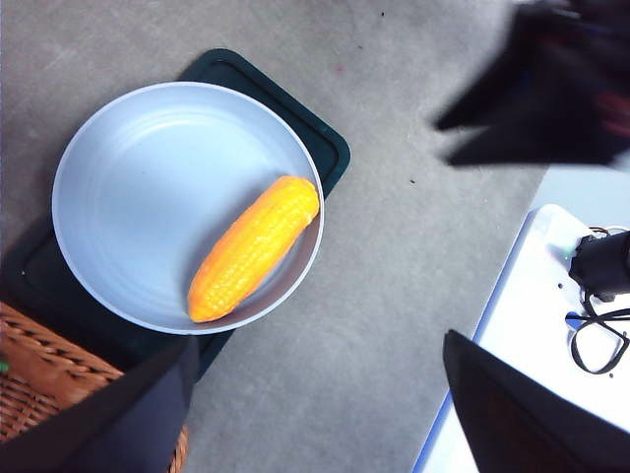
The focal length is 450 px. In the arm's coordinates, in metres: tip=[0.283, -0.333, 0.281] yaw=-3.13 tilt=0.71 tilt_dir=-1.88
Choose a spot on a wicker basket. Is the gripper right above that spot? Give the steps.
Wicker basket: at (53, 373)
Where the gripper would land: (244, 368)
Offset right in the picture ≈ -0.120 m
Offset up in the picture ≈ -0.005 m
Picture right, in the arm's axes = (cos(yaw), sin(yaw)) = (cos(-3.13), sin(-3.13)) = (-1.000, -0.012)
Picture up, in the arm's axes = (-sin(yaw), cos(yaw)) = (0.012, -1.000)
Move = offset right * picture right + offset up * picture up = -0.120 * (-1.000, -0.012) + (-0.005) * (0.012, -1.000) = (0.120, 0.006) m
Goal = tip + move = (0.283, -0.333) + (0.120, 0.006) = (0.403, -0.327) m
Distance to move = sqrt(0.120^2 + 0.006^2) = 0.120 m
Lined up (within 0.02 m)? 0.120 >= 0.02, so no
